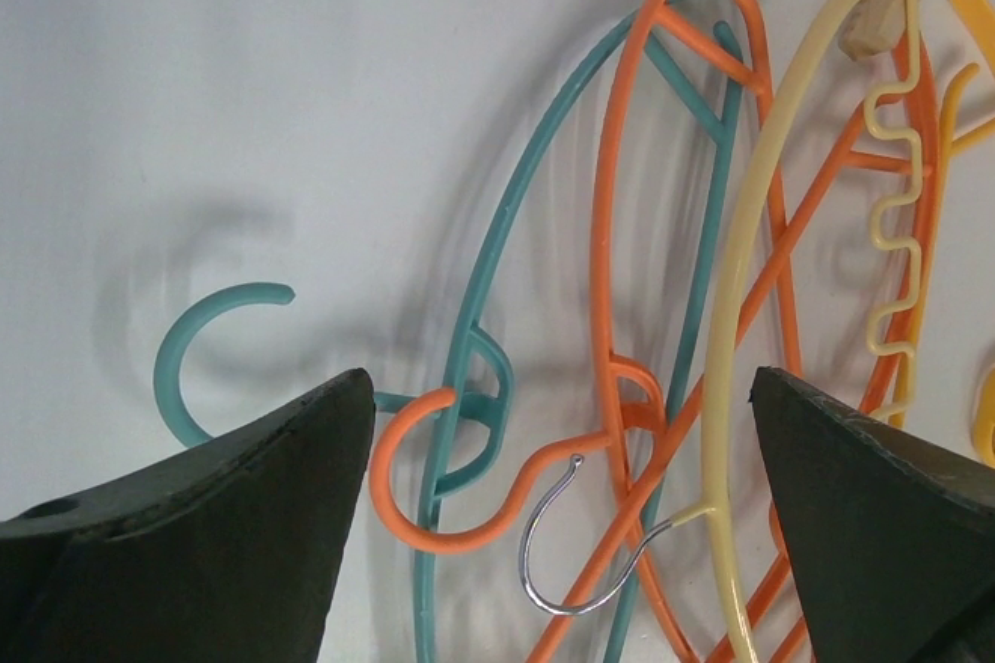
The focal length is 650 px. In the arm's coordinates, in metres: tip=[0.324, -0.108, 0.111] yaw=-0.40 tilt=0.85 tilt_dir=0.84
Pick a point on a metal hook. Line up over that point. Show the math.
Metal hook: pixel (541, 603)
Where the gripper would land: (481, 334)
Offset right in the picture ≈ 0.020 m
Offset up in the picture ≈ -0.101 m
Picture right, in the arm's axes = (cos(yaw), sin(yaw)) = (cos(-0.40), sin(-0.40)) = (0.921, -0.389)
Picture up, in the arm's axes = (-sin(yaw), cos(yaw)) = (0.389, 0.921)
Move = offset right × picture right + offset up × picture up = 0.020 × (0.921, -0.389) + (-0.101) × (0.389, 0.921) = (-0.021, -0.101) m
New position = tip + move = (0.324, -0.108) + (-0.021, -0.101) = (0.303, -0.209) m
Distance to move = √((-0.021)² + (-0.101)²) = 0.103 m
Already lined up (within 0.02 m)? 0.103 ≥ 0.02, so no
